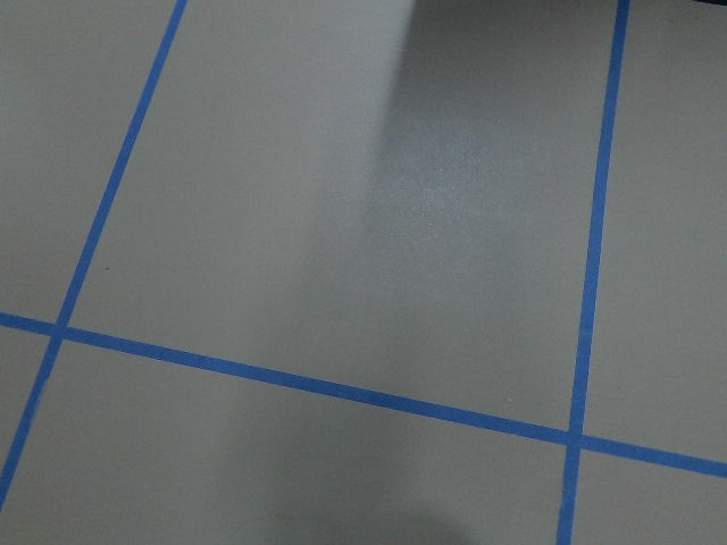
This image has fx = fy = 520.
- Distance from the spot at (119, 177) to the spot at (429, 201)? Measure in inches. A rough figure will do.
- 10 inches
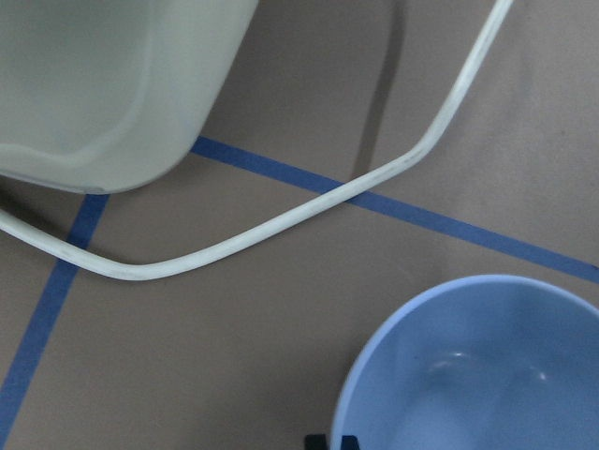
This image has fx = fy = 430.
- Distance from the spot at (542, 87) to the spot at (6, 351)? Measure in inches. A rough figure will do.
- 13 inches
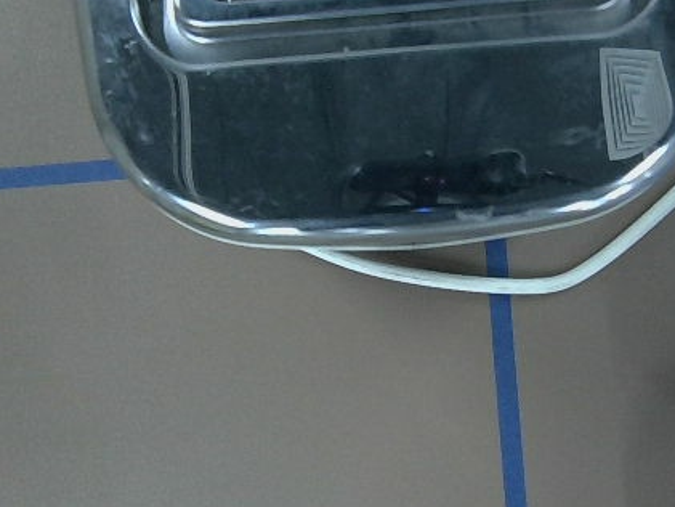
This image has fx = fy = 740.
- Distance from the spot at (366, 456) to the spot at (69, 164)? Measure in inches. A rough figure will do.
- 8 inches
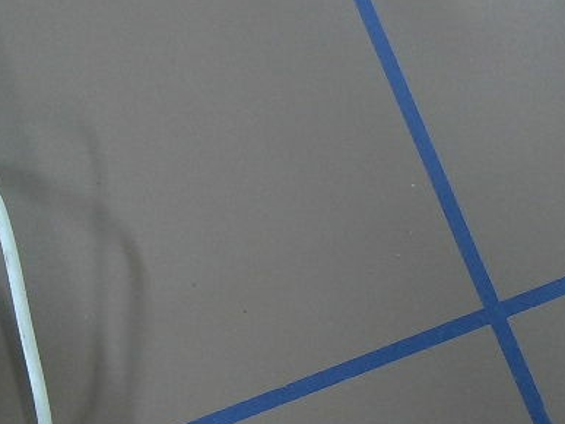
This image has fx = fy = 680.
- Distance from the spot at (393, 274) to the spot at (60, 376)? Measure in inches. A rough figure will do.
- 8 inches
